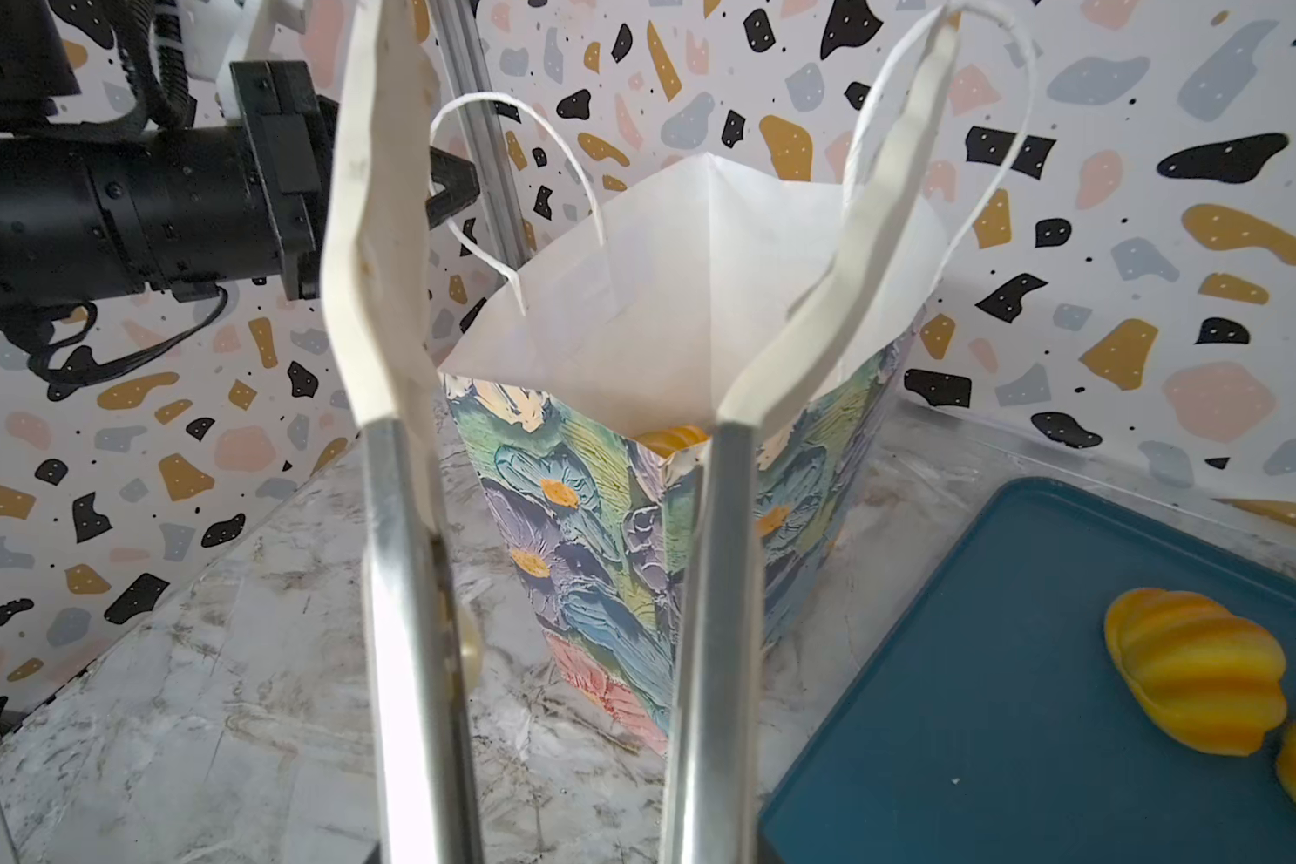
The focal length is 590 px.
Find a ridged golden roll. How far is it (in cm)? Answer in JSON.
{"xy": [1197, 661], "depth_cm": 32.2}
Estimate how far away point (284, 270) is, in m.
0.256
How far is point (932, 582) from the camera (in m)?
0.418
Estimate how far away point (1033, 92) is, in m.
0.374
